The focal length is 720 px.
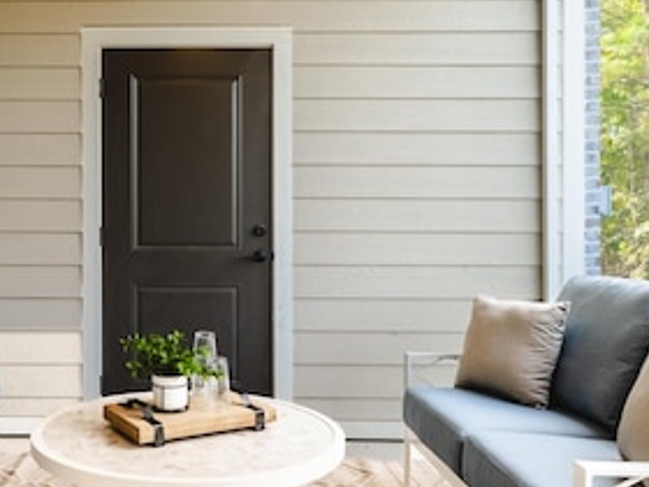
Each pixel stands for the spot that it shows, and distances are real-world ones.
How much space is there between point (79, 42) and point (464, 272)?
230 cm

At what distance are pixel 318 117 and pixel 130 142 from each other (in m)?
0.97

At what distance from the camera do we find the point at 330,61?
3765 millimetres

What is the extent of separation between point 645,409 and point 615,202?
2.09 meters

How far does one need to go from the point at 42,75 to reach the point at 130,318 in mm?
1337

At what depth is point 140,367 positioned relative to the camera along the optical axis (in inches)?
87.7

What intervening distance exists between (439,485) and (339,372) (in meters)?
0.85

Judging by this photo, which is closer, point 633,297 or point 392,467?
point 633,297

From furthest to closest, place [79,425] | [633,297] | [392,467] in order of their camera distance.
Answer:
[392,467] → [633,297] → [79,425]

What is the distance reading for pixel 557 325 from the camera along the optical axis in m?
2.93

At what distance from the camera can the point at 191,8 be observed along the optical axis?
11.9 ft

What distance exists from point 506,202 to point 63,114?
7.59ft

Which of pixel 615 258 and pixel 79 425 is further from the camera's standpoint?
pixel 615 258

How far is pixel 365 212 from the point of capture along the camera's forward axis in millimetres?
3808

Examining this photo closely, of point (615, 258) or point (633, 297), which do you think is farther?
point (615, 258)

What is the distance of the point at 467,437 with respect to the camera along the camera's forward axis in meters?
2.39

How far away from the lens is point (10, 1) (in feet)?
11.3

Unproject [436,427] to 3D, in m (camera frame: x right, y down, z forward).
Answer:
(0.37, 0.64, 2.65)

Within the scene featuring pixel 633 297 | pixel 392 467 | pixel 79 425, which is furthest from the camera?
pixel 392 467

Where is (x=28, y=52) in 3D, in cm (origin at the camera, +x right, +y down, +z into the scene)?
(-151, -99, 346)

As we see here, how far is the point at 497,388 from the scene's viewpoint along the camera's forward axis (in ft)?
9.55

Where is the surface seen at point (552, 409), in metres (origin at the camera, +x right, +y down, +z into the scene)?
(0.80, 0.60, 2.85)

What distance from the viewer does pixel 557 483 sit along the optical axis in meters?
1.94
